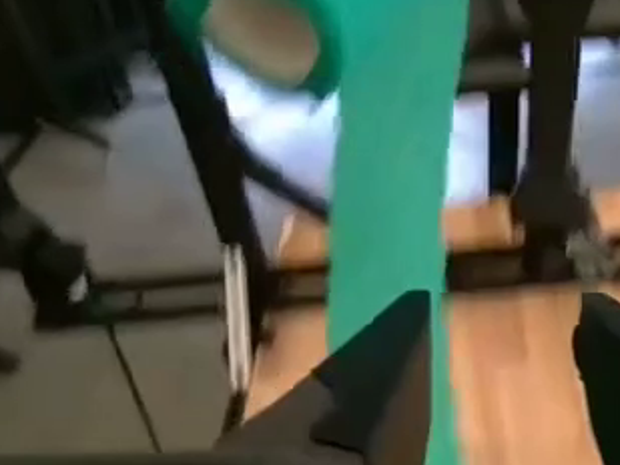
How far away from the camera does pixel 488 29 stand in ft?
3.19

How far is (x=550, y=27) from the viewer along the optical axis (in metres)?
0.56

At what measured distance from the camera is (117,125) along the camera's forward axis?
110.92 inches

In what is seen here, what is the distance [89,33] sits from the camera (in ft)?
8.98

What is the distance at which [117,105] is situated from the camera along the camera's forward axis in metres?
2.90

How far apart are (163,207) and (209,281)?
4.954ft

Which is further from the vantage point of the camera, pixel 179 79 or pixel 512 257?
pixel 512 257

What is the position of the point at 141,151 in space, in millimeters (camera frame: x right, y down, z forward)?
(-617, -311, 2618)

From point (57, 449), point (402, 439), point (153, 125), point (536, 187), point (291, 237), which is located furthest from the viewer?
point (153, 125)

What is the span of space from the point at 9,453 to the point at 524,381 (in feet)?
4.61

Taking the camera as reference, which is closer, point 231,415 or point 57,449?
point 231,415

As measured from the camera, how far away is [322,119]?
2.71 meters

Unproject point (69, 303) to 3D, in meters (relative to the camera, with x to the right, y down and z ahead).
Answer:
(-0.284, 0.085, 0.865)

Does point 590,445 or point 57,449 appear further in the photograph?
point 57,449

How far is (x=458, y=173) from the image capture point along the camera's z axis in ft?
7.30

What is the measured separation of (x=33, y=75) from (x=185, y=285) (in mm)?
2131

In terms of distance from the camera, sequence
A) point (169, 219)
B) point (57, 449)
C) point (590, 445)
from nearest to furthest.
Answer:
1. point (590, 445)
2. point (57, 449)
3. point (169, 219)

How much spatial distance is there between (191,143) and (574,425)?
0.48 m

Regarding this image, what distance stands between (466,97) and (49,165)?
2068mm

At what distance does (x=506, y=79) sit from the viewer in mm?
921

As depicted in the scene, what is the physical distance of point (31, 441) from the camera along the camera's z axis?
1.71m

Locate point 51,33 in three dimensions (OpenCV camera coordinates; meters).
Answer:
(-0.944, -0.751, 2.628)

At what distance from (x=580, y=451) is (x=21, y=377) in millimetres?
1622
